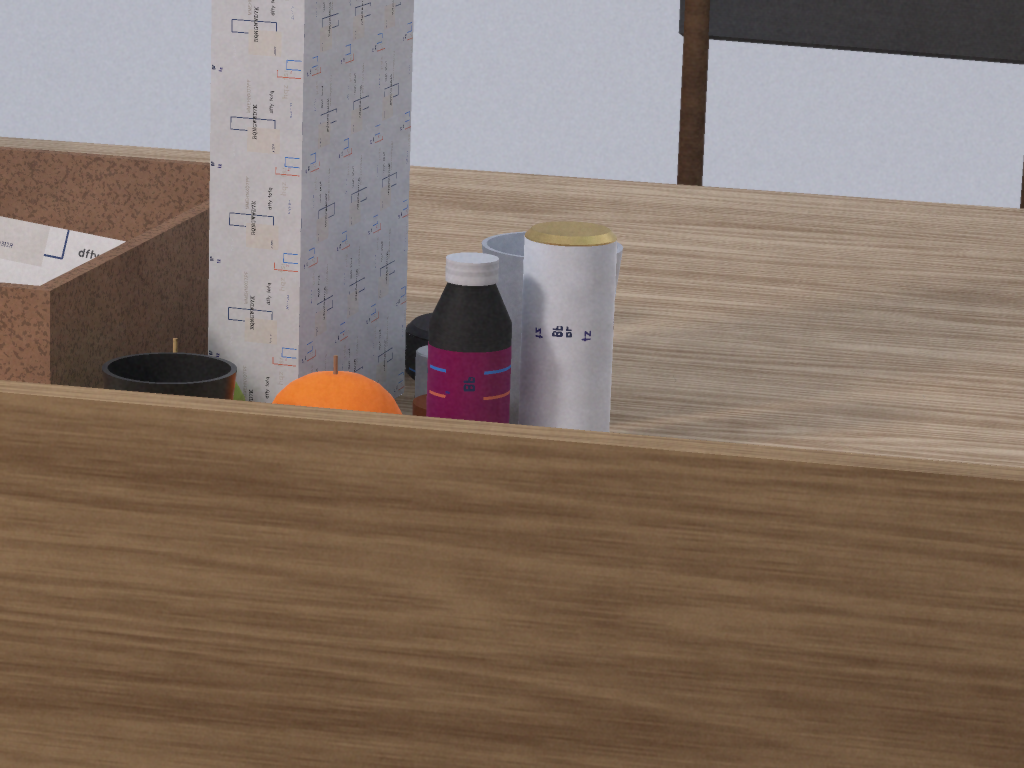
Operator: Please determine how far apart the point at (147, 201) and the can at (567, 326) are. I need it in metres. Round it.
Robot: about 0.4 metres
Operator: Next, the distance between the point at (418, 305) and the bottle at (470, 344). I need it in metres. Round it.
Robot: about 0.5 metres
Operator: How far from the camera would you say the can at (567, 326) is in metres? Round it.
Robot: about 1.8 metres
Operator: Does the bottle at (470, 344) appear deeper in the image than the point at (194, 529)? True or false?
Robot: true
Operator: closer one? the point at (147, 201) / the point at (523, 686)
Robot: the point at (523, 686)
Operator: please estimate depth for the point at (154, 568)
I need it in metres. Round it.
Robot: about 1.4 metres
